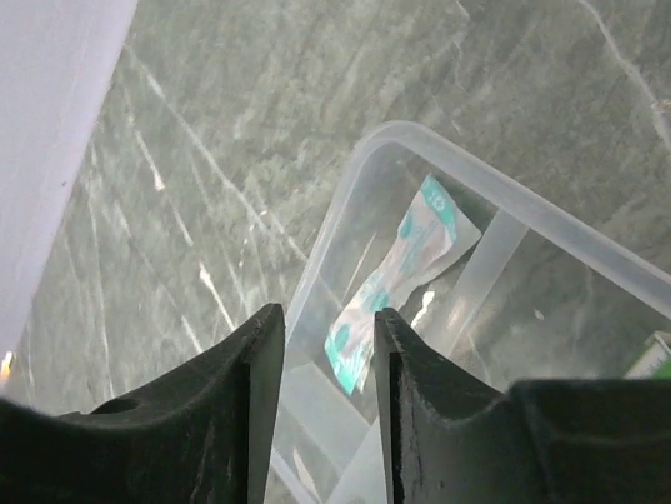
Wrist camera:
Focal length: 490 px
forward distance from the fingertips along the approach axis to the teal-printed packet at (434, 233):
37mm
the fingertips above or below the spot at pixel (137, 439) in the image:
Above
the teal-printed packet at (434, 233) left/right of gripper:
Right
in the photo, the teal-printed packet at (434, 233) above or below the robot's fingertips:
Above
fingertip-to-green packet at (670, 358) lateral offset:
Right: 85mm
